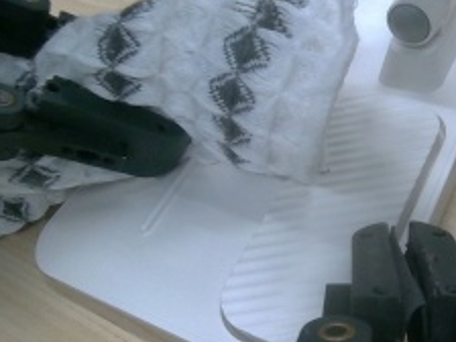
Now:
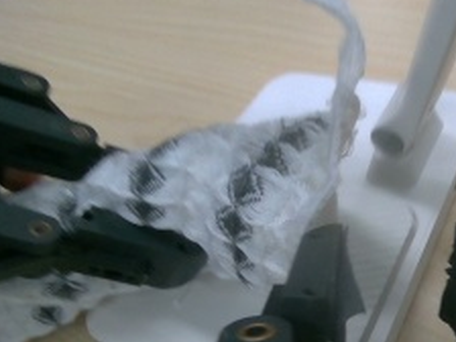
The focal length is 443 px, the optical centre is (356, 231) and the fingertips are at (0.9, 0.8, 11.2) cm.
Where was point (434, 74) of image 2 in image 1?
out of view
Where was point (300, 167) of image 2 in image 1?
[303, 28]
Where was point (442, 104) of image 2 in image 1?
out of view
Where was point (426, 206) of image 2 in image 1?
[455, 112]
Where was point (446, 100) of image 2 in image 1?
out of view
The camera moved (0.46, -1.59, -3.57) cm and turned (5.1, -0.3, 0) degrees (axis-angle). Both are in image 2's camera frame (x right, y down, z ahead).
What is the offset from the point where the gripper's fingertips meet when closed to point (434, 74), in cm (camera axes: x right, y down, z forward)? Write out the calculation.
Match in image 1: out of view, so can't triangulate
Estimated depth ≈ 14.1 cm
Right of the camera = (x − centre x) × depth ÷ focal length = (434 − 356) × 14.1 ÷ 443 = 2.5 cm
Down from the camera = (y − centre y) × depth ÷ focal length = (74 − 231) × 14.1 ÷ 443 = -5.0 cm
From the fingertips = (right, down, depth) − fingertips = (2.5, -5.0, 14.1) − (0.9, 0.8, 11.2) = (1.6, -5.8, 2.9) cm
Between the fingers? no
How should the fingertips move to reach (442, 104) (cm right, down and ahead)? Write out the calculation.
Match in image 1: out of view, so can't triangulate
Estimated depth ≈ 21.1 cm
Right of the camera = (x − centre x) × depth ÷ focal length = (442 − 356) × 21.1 ÷ 443 = 4.1 cm
Down from the camera = (y − centre y) × depth ÷ focal length = (104 − 231) × 21.1 ÷ 443 = -6.0 cm
From the fingertips = (right, down, depth) − fingertips = (4.1, -6.0, 21.1) − (0.9, 0.8, 11.2) = (3.2, -6.8, 9.9) cm
Between the fingers? no
